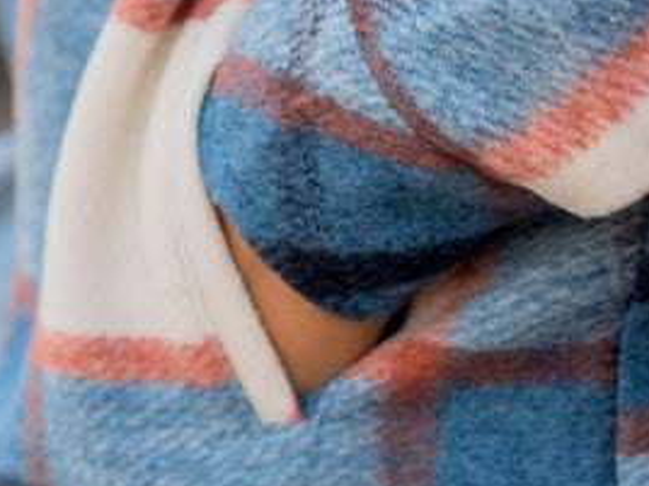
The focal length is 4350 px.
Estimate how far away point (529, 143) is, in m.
1.100
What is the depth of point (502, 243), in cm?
116.0
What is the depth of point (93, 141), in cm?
117.9
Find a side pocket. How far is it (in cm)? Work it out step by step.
Location: (214, 247)
Edge pixels: (175, 68), (265, 426)
Apparent span = √((265 - 175)² + (426 - 68)²) = 369 px
Real span ≈ 9.8 cm
Distance from the camera = focal length × real span / apparent span = 4350 × 9.8 / 369 = 115.5 cm
